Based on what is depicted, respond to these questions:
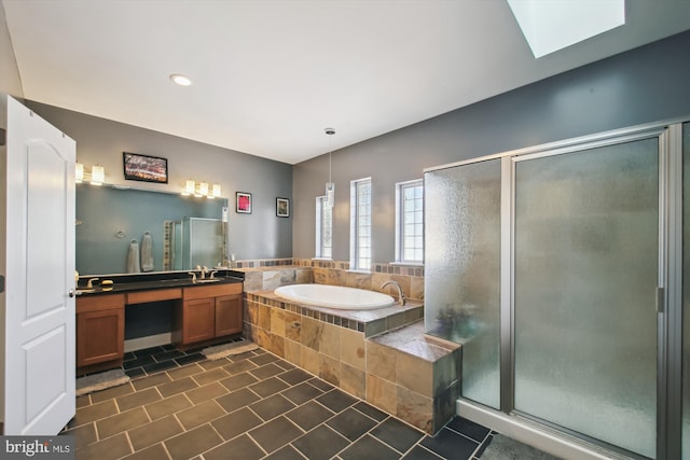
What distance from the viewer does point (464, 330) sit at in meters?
2.33

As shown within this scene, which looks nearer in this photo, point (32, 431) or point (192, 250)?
point (32, 431)

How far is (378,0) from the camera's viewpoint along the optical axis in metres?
1.65

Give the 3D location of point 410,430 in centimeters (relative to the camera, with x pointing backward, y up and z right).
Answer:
(-207, -145, 47)

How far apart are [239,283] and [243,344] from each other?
79 centimetres

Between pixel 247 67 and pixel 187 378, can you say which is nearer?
pixel 247 67

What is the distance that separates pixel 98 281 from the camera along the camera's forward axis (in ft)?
10.8

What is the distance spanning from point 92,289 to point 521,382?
4025 millimetres

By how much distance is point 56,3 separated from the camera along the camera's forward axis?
5.52 feet

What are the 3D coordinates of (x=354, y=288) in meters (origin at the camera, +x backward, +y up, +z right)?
(-4.07, -0.83, 0.13)

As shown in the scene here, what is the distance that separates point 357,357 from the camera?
8.32ft

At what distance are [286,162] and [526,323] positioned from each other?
4310 millimetres

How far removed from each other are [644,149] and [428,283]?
5.38 ft

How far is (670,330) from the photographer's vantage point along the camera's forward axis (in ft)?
4.99

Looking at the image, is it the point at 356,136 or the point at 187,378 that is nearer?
the point at 187,378

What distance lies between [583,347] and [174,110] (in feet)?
13.5

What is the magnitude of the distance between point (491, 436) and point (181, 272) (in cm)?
390

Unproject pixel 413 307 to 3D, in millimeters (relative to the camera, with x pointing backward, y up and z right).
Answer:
(-3119, -849, 749)

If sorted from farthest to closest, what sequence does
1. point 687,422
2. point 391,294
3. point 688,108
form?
point 391,294, point 688,108, point 687,422

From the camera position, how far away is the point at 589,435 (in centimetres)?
176

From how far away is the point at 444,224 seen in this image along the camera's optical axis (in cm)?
247

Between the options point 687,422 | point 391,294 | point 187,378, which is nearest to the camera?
point 687,422

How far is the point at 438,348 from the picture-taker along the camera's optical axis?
2.31 m
